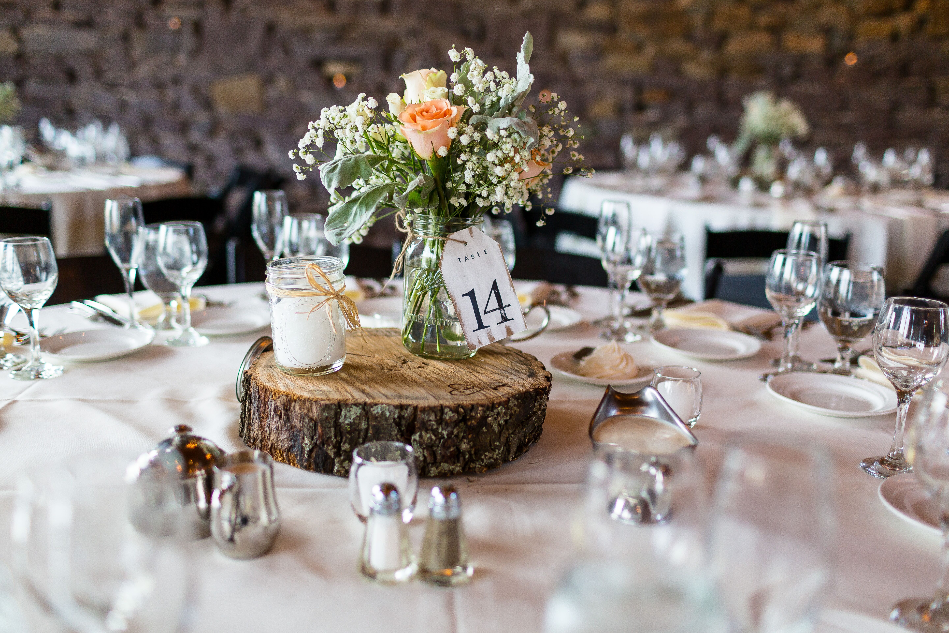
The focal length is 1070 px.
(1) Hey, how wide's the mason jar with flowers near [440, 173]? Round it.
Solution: Measured across, the mason jar with flowers near [440, 173] comes to 0.3 meters.
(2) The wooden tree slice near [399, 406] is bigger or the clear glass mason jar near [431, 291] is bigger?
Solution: When sizing up the wooden tree slice near [399, 406] and the clear glass mason jar near [431, 291], the larger one is the wooden tree slice.
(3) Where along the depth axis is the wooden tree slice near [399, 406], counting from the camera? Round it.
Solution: The distance between the camera and the wooden tree slice near [399, 406] comes out to 1.1 meters.
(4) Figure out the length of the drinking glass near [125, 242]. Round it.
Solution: The actual length of the drinking glass near [125, 242] is close to 0.2 meters.
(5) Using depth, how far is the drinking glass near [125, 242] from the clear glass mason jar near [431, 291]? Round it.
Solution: The distance of the drinking glass near [125, 242] from the clear glass mason jar near [431, 291] is about 0.6 meters.
